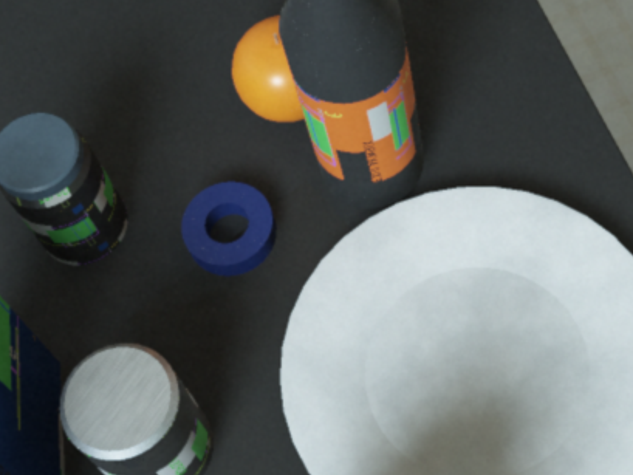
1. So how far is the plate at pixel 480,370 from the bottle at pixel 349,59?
24.1 centimeters
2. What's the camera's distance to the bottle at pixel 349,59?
84.5 centimeters
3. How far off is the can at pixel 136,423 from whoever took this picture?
85.8 centimeters
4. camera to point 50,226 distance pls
96.8 centimeters
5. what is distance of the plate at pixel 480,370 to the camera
95.1 centimeters
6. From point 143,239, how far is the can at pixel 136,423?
21.0 centimeters
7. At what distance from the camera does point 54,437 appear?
95.9 centimeters
